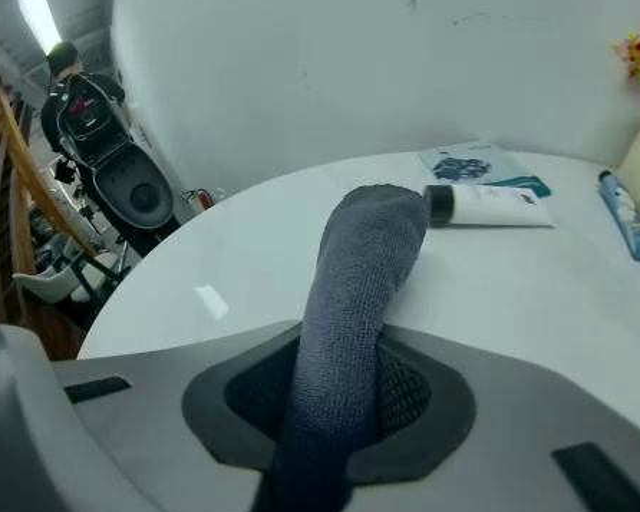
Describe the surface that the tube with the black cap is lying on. A glossy white tabletop.
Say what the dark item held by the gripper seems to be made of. Soft, textured fabric.
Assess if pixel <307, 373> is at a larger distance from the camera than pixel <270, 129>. no
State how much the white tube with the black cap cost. Can't tell from the photo.
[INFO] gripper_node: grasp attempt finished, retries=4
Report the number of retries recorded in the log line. The log line records 4 retries.
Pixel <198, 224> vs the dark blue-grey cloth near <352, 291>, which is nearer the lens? the dark blue-grey cloth near <352, 291>
